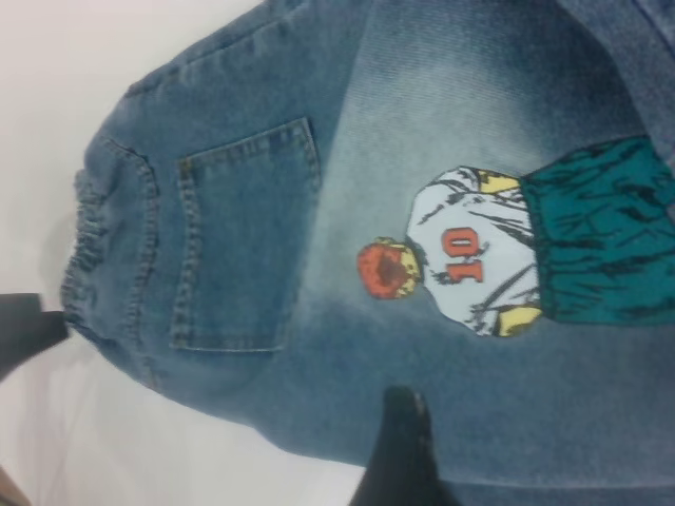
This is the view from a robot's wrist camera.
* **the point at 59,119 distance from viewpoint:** 51.5 cm
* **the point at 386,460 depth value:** 9.7 cm
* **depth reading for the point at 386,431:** 10.2 cm
